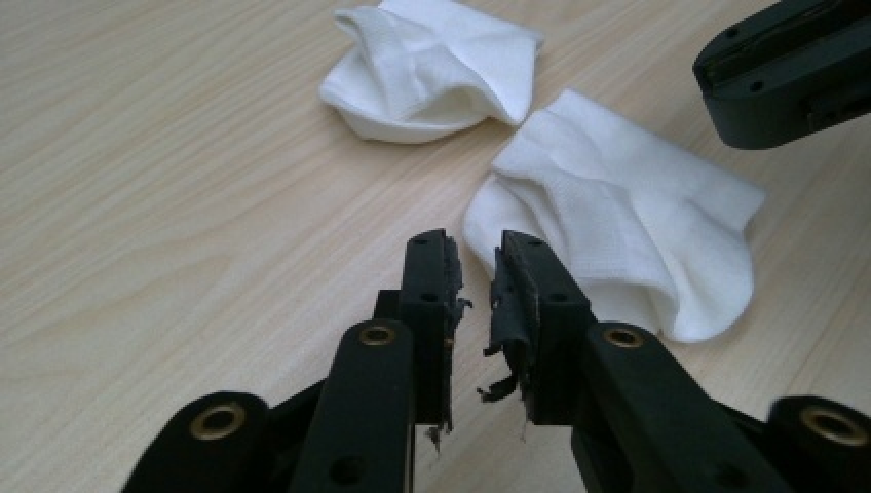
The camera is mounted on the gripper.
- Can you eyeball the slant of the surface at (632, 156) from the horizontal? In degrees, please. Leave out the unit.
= 7
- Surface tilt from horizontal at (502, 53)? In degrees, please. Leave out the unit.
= 9
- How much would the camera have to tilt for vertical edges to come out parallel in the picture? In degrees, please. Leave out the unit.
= 58
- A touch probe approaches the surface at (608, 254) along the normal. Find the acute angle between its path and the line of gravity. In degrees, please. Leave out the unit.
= 18
